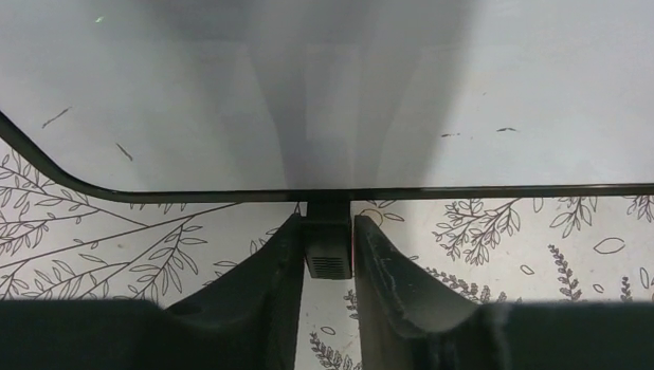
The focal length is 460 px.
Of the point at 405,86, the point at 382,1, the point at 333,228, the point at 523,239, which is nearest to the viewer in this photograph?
the point at 382,1

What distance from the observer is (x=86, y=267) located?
6.33 inches

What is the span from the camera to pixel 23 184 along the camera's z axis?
0.159 meters

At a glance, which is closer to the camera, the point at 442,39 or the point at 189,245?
the point at 442,39

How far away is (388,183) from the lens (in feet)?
0.448

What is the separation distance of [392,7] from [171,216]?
0.110 m

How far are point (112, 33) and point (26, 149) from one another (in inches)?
1.98

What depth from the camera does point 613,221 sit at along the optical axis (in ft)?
0.508

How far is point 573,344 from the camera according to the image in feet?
0.107

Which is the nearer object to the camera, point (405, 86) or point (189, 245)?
point (405, 86)

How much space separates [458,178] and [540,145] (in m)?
0.024

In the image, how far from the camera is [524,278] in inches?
6.19

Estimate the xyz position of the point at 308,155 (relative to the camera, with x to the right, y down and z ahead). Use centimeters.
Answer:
(-0.5, -0.8, 12.4)

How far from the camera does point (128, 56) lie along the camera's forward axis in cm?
8.9

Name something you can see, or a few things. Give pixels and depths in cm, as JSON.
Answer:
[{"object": "whiteboard", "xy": [514, 38], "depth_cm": 8.7}]

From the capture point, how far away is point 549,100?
4.16 inches

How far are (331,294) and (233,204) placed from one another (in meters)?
0.046

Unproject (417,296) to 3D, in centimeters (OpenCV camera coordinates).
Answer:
(1.7, 2.0, 8.4)
